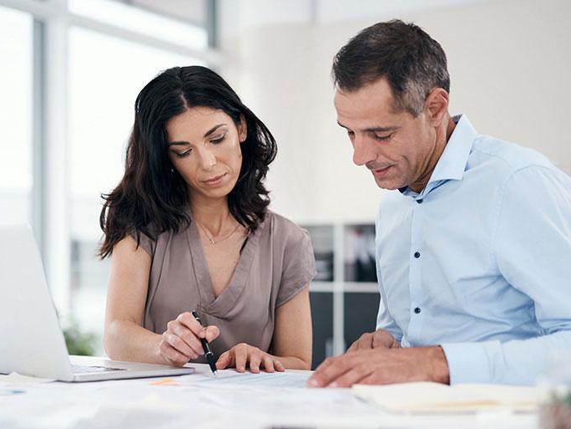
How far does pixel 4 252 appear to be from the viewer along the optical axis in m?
1.64

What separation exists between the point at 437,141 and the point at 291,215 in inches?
178

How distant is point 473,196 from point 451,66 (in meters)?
4.35

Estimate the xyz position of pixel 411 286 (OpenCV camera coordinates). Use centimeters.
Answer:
(30, 17, 196)

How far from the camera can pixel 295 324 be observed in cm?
239

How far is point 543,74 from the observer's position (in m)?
5.65

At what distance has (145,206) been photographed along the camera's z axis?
2359mm

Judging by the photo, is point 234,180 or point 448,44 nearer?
point 234,180

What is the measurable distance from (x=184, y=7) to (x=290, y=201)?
5.60 feet

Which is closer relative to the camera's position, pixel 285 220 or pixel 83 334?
pixel 285 220

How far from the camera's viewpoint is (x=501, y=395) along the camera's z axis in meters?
1.23

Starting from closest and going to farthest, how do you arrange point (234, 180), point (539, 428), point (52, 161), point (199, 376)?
1. point (539, 428)
2. point (199, 376)
3. point (234, 180)
4. point (52, 161)

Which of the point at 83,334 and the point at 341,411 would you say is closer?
the point at 341,411

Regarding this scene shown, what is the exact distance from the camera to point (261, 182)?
2.54 meters

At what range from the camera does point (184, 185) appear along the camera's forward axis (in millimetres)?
2471

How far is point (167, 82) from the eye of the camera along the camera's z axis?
232 centimetres

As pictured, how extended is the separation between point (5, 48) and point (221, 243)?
10.5 ft

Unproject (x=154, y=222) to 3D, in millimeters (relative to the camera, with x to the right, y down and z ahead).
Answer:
(-365, 21, 2330)

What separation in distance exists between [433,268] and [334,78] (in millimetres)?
490

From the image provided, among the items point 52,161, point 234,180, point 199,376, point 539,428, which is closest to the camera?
point 539,428

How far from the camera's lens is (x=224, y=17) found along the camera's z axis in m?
6.77

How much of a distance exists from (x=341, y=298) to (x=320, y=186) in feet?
3.60

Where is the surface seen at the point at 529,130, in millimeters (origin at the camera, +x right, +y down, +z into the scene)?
(1651, -564, 5667)
